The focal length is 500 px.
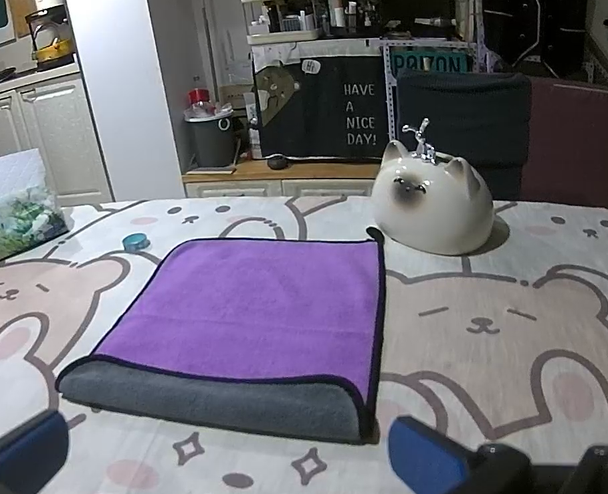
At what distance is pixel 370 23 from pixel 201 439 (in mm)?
2100

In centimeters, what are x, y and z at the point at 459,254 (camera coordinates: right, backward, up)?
(20.3, -62.9, -0.6)

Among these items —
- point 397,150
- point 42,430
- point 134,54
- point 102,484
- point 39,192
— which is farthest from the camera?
point 134,54

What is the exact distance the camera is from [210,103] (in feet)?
7.998

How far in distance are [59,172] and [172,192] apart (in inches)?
28.24

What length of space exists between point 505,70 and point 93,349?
200.0 centimetres

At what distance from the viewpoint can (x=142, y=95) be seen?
227.5 centimetres

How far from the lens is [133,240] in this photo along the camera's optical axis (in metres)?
0.712

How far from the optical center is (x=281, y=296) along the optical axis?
1.852 feet

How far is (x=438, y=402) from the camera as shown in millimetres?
413

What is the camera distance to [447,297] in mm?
550

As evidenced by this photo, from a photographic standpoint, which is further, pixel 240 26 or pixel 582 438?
pixel 240 26

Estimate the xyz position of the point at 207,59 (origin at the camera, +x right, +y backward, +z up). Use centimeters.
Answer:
(-50.0, -256.7, 103.9)

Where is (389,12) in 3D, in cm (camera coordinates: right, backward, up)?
(45.7, -227.7, 117.5)

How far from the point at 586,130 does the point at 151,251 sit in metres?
1.835

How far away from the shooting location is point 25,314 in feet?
1.883

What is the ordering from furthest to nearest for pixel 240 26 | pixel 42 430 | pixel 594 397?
1. pixel 240 26
2. pixel 594 397
3. pixel 42 430

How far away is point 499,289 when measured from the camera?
55.8cm

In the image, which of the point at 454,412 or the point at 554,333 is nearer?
the point at 454,412

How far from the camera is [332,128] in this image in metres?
2.322

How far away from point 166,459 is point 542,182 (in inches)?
77.96

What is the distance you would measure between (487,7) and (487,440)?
1941 mm

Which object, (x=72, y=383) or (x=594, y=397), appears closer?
(x=594, y=397)
